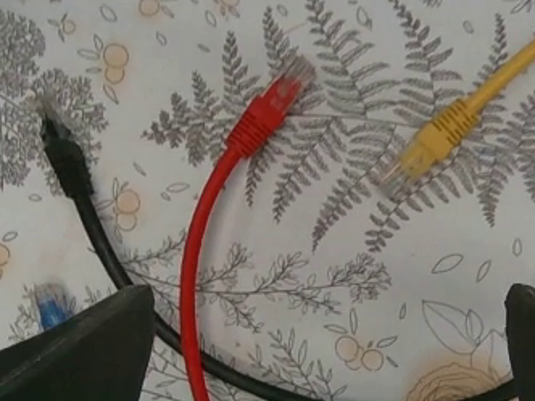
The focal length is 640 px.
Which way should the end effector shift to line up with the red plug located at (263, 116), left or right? To center on the red plug located at (263, 116), the arm must translate left.
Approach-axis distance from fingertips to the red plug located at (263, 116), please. The gripper's remaining advance to be level with the red plug located at (263, 116) is 0.098 m.
